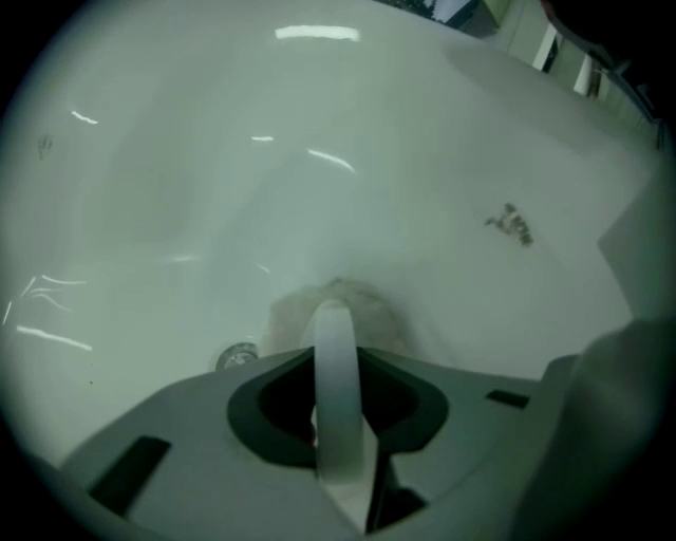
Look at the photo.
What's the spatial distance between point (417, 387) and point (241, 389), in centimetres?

Approximately 7 cm

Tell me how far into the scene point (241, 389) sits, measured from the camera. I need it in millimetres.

Approximately 46 mm

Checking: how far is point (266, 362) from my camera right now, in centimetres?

Approximately 7 cm

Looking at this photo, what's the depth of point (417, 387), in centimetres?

Approximately 5 cm

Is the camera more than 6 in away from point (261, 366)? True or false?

False

